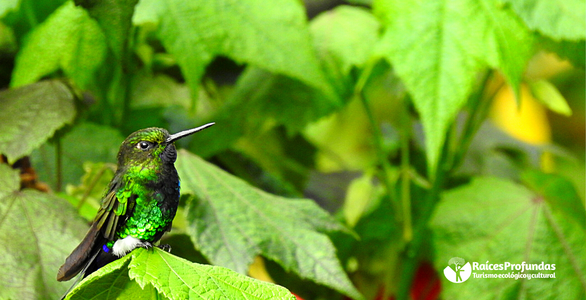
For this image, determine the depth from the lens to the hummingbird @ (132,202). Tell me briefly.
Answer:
About 0.310 m from the camera.
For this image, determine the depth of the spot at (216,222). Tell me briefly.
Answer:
About 0.412 m from the camera.
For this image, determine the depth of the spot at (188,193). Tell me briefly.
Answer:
About 0.412 m from the camera.
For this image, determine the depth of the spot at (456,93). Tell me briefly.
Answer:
About 0.433 m from the camera.
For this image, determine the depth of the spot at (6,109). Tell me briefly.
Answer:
About 0.400 m from the camera.
